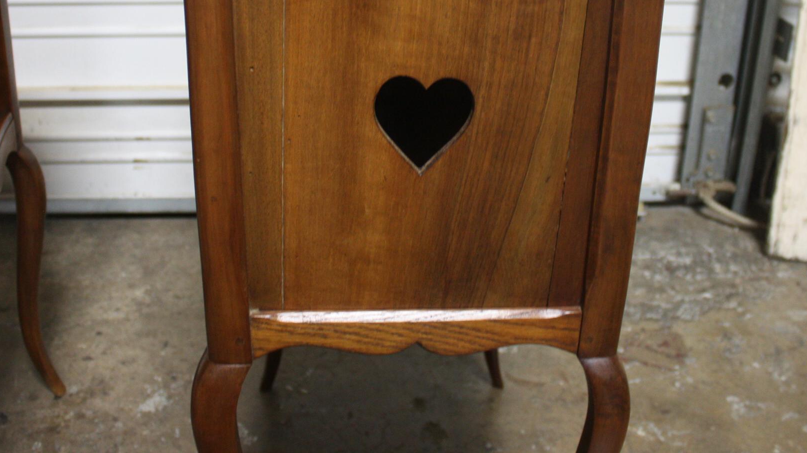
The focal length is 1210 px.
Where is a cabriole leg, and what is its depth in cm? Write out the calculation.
Position in the image: (31, 258)
Edge pixels: (22, 146), (53, 394)
Size in pixels = sqrt((53 - 22)**2 + (394 - 146)**2) = 250 px
Actual size ~ 24.0 cm
Depth = focal length * actual size / size in pixels = 1210 * 24.0 / 250 = 116.2 cm
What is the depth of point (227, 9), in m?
0.79
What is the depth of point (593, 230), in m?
0.86
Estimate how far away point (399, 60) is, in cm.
81.5
